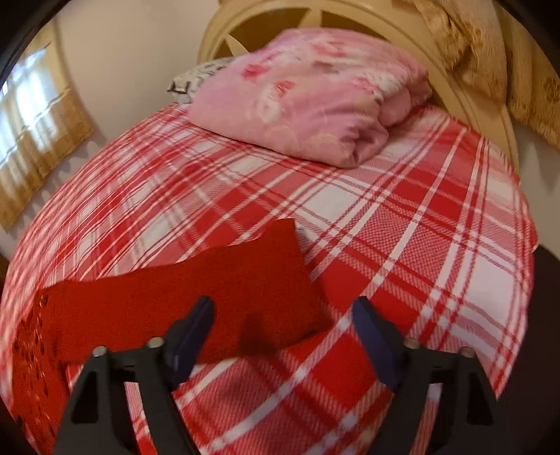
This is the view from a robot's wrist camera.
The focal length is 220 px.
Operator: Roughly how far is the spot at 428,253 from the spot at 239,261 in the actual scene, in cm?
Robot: Straight line: 18.3 cm.
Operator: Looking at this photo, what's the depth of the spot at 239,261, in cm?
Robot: Roughly 20.7 cm.
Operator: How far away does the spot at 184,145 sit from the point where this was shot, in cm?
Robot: About 46.8 cm.
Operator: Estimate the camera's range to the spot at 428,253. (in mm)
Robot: Looks like 165 mm.
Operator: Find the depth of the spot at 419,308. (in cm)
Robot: 13.7 cm.
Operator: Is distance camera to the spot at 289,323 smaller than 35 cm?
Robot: Yes
